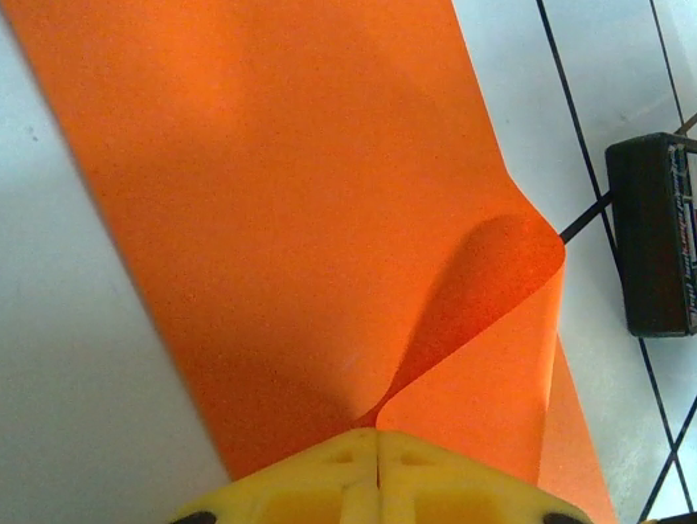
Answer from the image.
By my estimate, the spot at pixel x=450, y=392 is 0.113 m from the camera.
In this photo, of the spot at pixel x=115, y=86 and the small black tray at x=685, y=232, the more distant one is the small black tray at x=685, y=232.
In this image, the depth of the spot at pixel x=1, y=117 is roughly 0.068 m.
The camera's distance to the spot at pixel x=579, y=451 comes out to 0.149 m.
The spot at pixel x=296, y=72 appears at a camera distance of 0.098 m.
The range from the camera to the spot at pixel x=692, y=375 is 0.212 m.
